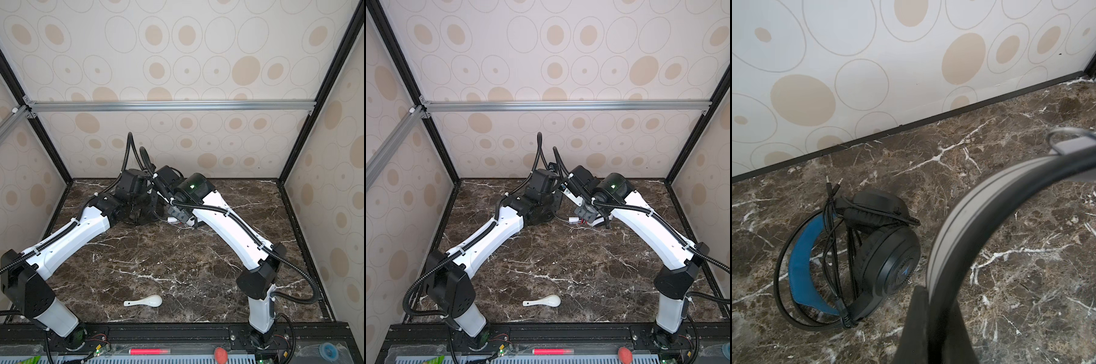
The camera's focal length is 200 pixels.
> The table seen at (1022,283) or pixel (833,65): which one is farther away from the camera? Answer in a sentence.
Pixel (833,65) is the more distant one.
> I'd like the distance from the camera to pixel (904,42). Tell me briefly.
Around 373 mm.
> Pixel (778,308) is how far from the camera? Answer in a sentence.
Its depth is about 339 mm.
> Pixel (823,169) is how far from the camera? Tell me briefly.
451 mm or so.
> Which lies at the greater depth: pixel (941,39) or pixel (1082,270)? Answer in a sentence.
That's pixel (941,39).
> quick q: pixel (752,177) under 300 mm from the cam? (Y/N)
N.
